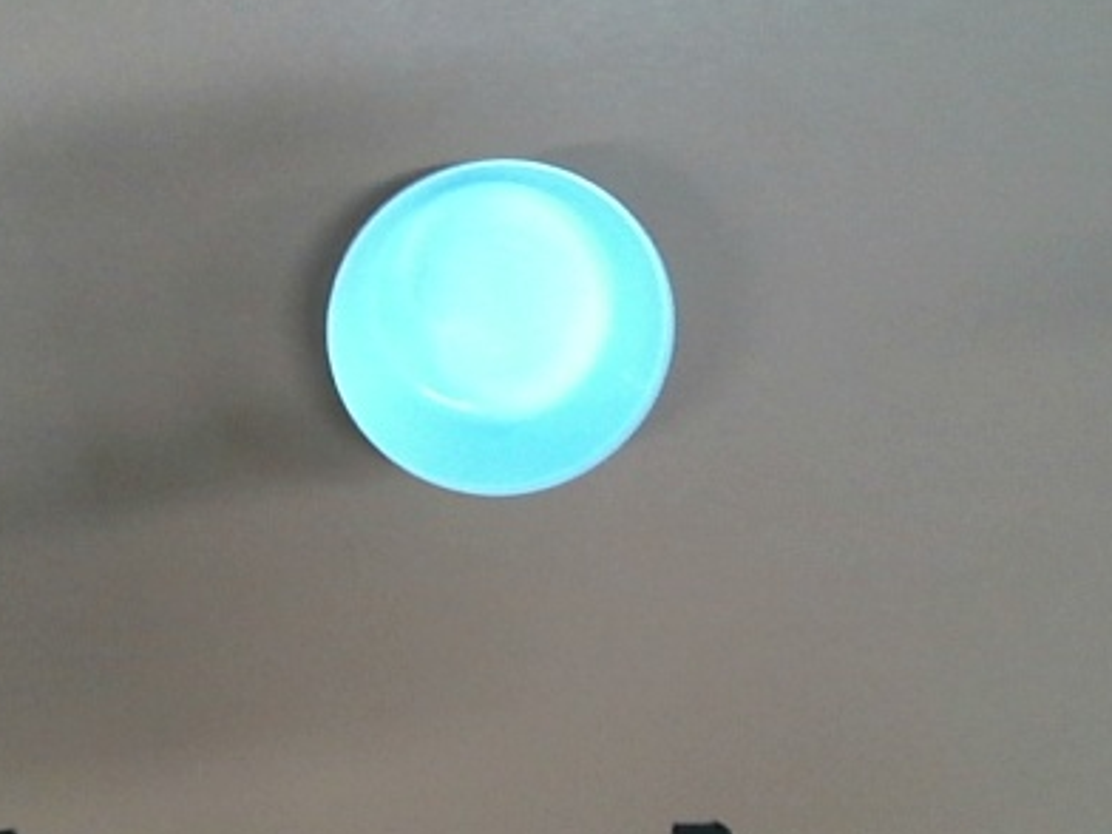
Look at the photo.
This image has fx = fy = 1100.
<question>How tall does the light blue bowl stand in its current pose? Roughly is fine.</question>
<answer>Approx. 3cm</answer>
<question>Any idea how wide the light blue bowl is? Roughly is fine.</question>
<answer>Approx. 12cm</answer>
